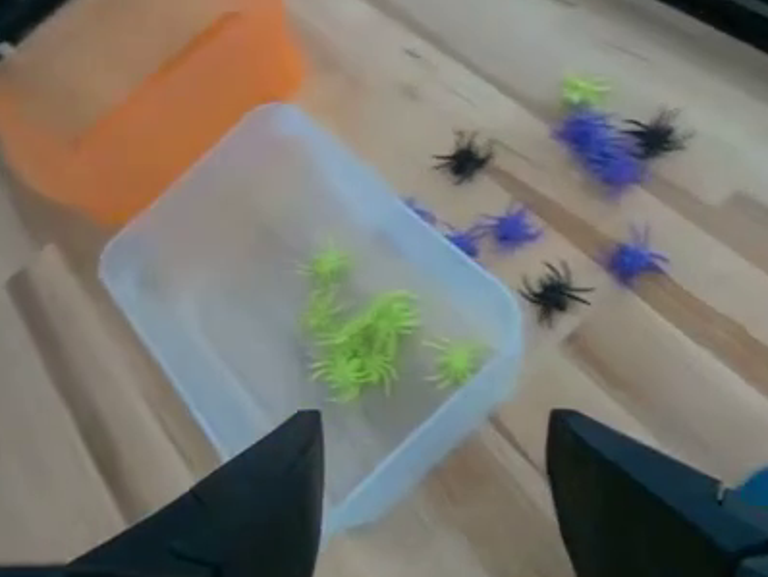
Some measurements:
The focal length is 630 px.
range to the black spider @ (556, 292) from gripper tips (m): 0.21
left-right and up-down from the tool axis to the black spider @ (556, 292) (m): right 0.07; down 0.03
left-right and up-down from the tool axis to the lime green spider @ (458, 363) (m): right 0.02; down 0.07
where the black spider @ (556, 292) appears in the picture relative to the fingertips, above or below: above
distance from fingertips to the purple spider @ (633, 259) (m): 0.22
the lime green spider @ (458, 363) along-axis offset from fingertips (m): 0.18
